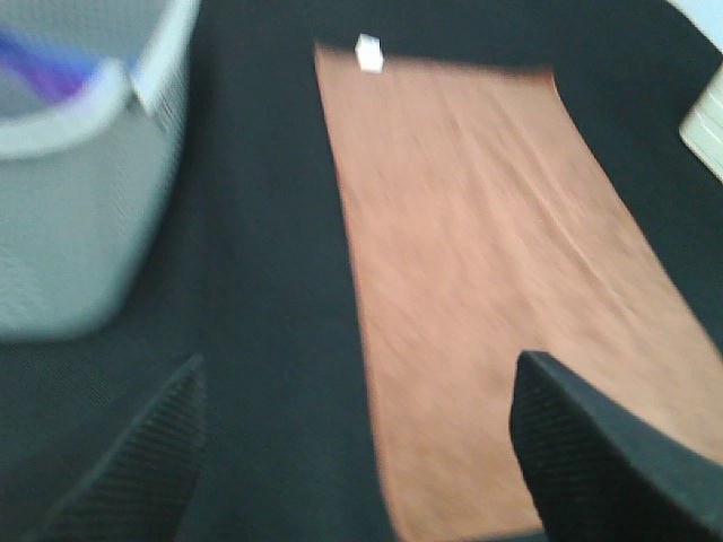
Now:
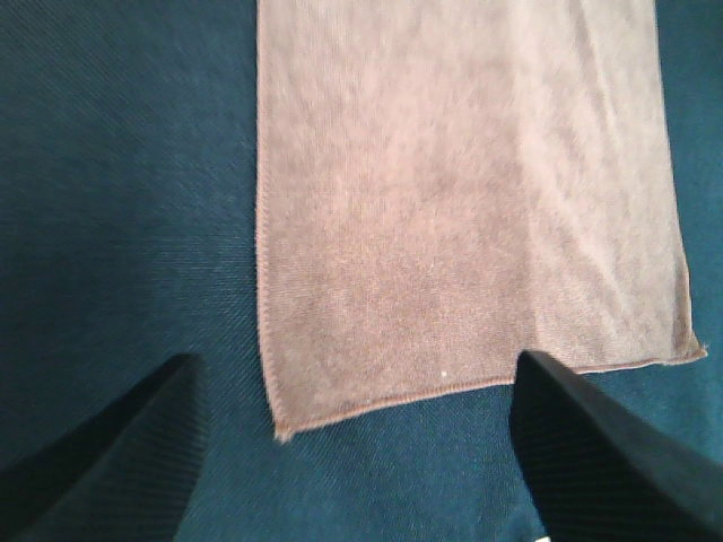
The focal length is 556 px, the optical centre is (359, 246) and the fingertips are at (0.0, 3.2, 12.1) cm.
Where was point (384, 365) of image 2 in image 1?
[483, 511]
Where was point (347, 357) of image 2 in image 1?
[454, 505]
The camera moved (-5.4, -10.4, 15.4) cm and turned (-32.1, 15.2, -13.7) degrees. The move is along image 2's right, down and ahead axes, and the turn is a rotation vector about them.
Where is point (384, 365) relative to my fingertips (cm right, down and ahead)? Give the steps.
In image 1: (483, 511)
Lens distortion: small
Without the rotation = (483, 511) rotated by (32.1, -15.2, 13.7) degrees = (303, 184)
Parallax in y = 184 - 365 = -181 px
Pixels from centre = 184 - 246 = -62 px
Depth = (focal length * move down - pixels from centre * move ahead) / parallax = (556 * (-10.4) - (-62) * 15.4) / (-181) = (-5782.4 - (-954.8)) / (-181) = -4827.6 / (-181) = 26.7 cm
Right of the camera = (x - centre x) * depth / focal length = (384 - 359) * 26.7 / 556 = 1.2 cm
Down from the camera = (y - centre y) * depth / focal length = (365 - 246) * 26.7 / 556 = 5.7 cm
Offset = (right, down, depth) - fingertips = (1.2, 5.7, 26.7) - (0.0, 3.2, 12.1) = (1.2, 2.5, 14.6) cm
Between the fingers? no
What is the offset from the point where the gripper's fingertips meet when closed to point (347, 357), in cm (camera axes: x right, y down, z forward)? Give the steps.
In image 1: (454, 505)
Lens distortion: small
Without the rotation = (454, 505) rotated by (32.1, -15.2, 13.7) degrees = (279, 174)
Parallax in y = 174 - 357 = -183 px
Pixels from centre = 174 - 246 = -72 px
Depth = (focal length * move down - pixels from centre * move ahead) / parallax = (556 * (-10.4) - (-72) * 15.4) / (-183) = (-5782.4 - (-1108.8)) / (-183) = -4673.6 / (-183) = 25.5 cm
Right of the camera = (x - centre x) * depth / focal length = (347 - 359) * 25.5 / 556 = -0.6 cm
Down from the camera = (y - centre y) * depth / focal length = (357 - 246) * 25.5 / 556 = 5.1 cm
Offset = (right, down, depth) - fingertips = (-0.6, 5.1, 25.5) - (0.0, 3.2, 12.1) = (-0.6, 1.9, 13.4) cm
Between the fingers? no
